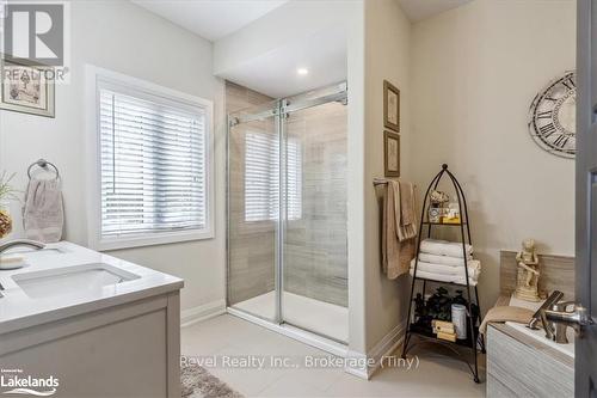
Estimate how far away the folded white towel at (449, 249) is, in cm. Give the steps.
Edges: (420, 245), (473, 251)
Real size ≈ 36.7 cm
Apparent size = √((473 - 420)² + (251 - 245)²) = 53 px
Focal length ≈ 290 px
Distance from the camera = focal length · real size / apparent size = 290 · 36.7 / 53 = 200.8 cm
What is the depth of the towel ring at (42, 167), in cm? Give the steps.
Edges: (26, 171), (58, 170)
Real size ≈ 20.4 cm
Apparent size = √((58 - 26)² + (171 - 170)²) = 32 px
Distance from the camera = focal length · real size / apparent size = 290 · 20.4 / 32 = 184.9 cm
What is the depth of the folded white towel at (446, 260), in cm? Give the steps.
Edges: (418, 256), (474, 260)
Real size ≈ 38.6 cm
Apparent size = √((474 - 418)² + (260 - 256)²) = 56 px
Distance from the camera = focal length · real size / apparent size = 290 · 38.6 / 56 = 199.9 cm
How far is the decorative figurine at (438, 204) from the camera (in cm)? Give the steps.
Edges: (439, 190), (436, 223)
Real size ≈ 23.9 cm
Apparent size = √((439 - 436)² + (223 - 190)²) = 33 px
Distance from the camera = focal length · real size / apparent size = 290 · 23.9 / 33 = 210.0 cm
